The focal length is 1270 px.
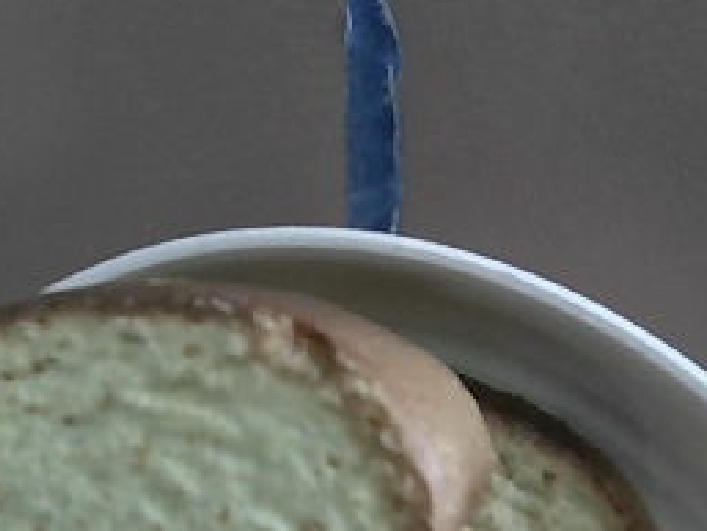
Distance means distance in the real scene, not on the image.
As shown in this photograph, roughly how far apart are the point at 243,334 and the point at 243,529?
0.020 meters

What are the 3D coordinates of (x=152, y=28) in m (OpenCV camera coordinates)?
(-0.037, -0.044, 0.234)

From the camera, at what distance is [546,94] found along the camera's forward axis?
0.692 ft

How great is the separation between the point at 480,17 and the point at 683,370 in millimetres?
67

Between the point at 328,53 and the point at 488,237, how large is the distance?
0.043 meters

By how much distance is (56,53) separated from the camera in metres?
0.241

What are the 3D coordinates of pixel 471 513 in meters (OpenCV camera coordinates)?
(0.012, 0.026, 0.133)

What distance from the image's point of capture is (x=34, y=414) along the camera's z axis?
135mm

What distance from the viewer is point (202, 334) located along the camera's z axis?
5.07 inches

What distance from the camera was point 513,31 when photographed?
21.3cm

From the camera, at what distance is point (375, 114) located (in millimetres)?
220

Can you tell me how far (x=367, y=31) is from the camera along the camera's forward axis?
0.221 metres

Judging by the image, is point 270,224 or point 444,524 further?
point 270,224

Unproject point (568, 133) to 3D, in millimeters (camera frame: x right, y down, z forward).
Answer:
(35, -22, 210)

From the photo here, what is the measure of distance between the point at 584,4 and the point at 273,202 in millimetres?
63

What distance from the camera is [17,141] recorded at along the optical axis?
0.244 metres

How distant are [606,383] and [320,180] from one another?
0.061 m

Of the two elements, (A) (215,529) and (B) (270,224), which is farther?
(B) (270,224)

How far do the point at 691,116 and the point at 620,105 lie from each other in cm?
1.1

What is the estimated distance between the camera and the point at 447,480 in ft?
0.416
